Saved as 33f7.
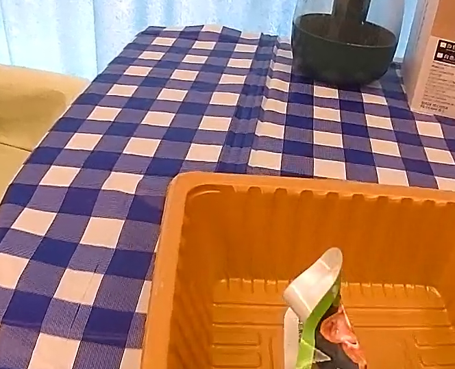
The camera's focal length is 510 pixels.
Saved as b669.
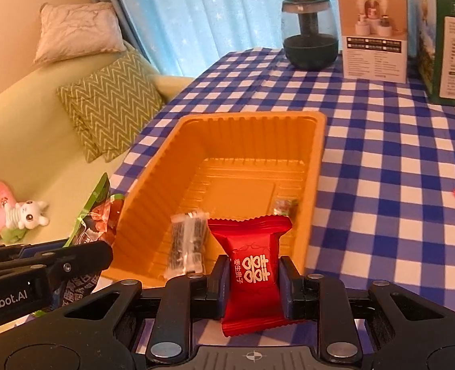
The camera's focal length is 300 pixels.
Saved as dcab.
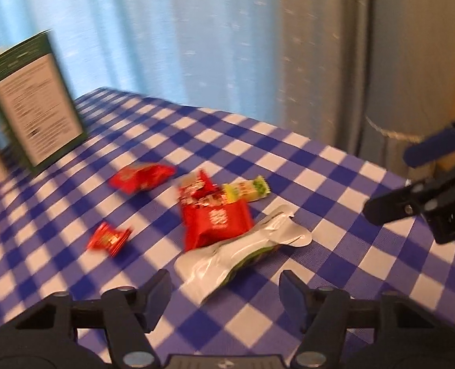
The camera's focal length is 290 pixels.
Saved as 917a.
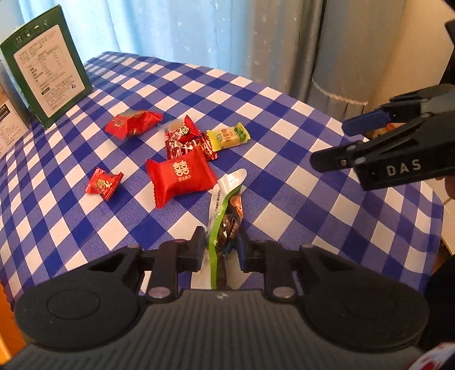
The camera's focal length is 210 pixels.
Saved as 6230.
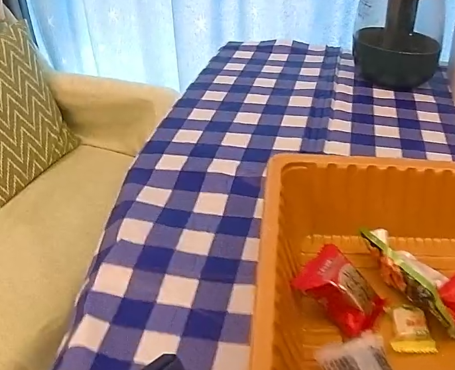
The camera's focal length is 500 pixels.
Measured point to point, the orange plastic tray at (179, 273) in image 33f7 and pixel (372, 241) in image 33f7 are 13 cm apart.
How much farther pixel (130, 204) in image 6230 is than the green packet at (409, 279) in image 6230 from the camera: 13 cm.
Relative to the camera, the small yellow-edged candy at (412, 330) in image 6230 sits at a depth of 31 cm.
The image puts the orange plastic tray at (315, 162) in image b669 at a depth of 31 cm.
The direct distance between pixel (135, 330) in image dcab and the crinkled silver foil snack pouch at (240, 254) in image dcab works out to 17 cm.
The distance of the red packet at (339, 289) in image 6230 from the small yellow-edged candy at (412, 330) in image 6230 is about 6 cm.
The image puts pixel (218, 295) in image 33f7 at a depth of 32 cm.
